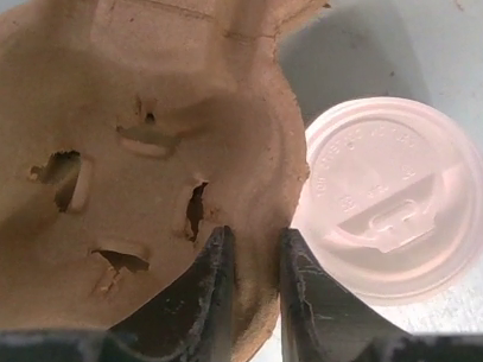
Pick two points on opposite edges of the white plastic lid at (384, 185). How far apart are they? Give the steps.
True size ~ 9.4 cm
Edge pixels: (329, 109), (452, 279)
Apparent size = sqrt((452 - 329)**2 + (279 - 109)**2) = 210 px
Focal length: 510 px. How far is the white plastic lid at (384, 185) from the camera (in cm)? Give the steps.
Distance = focal length * true size / apparent size = 510 * 9.4 / 210 = 22.8 cm
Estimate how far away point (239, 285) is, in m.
0.14
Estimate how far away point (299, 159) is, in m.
0.14
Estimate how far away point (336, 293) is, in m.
0.09
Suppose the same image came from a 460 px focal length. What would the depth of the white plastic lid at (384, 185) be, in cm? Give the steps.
Distance = focal length * true size / apparent size = 460 * 9.4 / 210 = 20.6 cm
